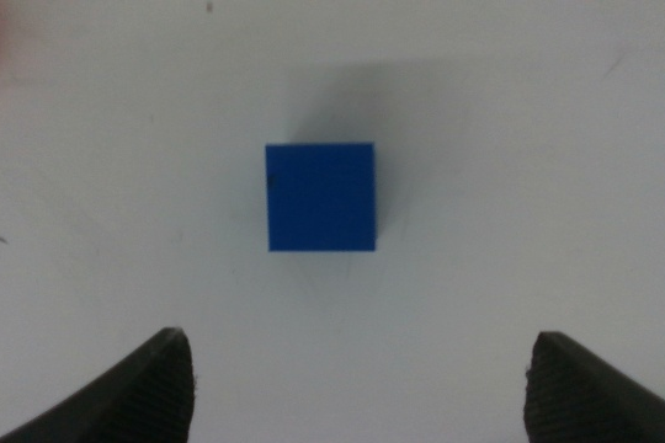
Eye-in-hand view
gripper aperture needed for the blue cube @ (319, 196)? Measure in centimetres. Format: JSON
=> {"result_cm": 5.2}
How much distance separates the camera from the blue cube @ (319, 196)? Measure in centimetres. Format: JSON
=> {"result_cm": 26.3}
